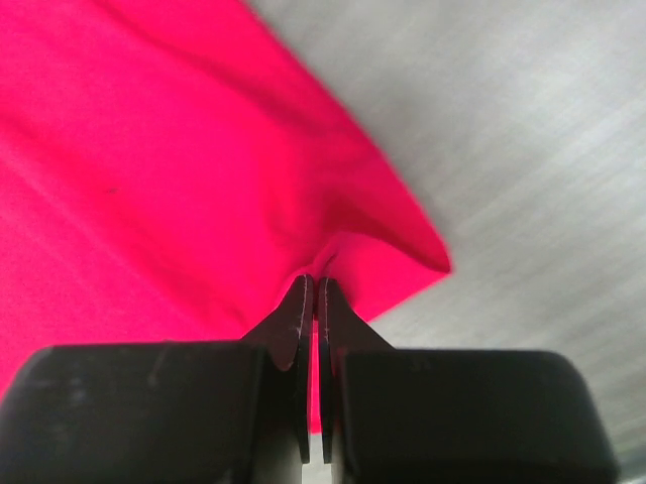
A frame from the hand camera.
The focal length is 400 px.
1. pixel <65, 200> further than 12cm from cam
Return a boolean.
True
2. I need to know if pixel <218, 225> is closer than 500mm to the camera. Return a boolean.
True
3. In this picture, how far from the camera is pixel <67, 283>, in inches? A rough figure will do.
10in
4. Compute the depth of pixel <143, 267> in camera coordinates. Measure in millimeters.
230mm
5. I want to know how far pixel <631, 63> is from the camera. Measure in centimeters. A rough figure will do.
15cm
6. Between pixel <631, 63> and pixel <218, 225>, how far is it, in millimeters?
196mm
